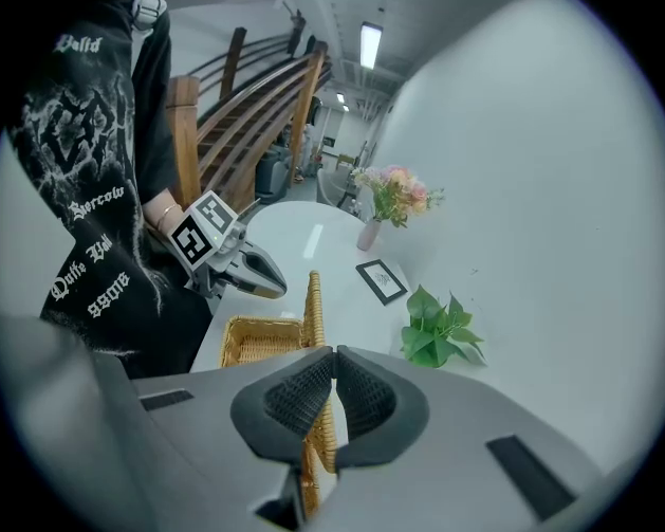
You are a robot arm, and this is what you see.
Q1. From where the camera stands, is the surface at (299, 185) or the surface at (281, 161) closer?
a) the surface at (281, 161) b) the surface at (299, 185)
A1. a)

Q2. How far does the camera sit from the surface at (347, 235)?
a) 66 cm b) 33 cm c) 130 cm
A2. a)

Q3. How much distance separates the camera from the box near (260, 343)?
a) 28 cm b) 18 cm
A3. a)

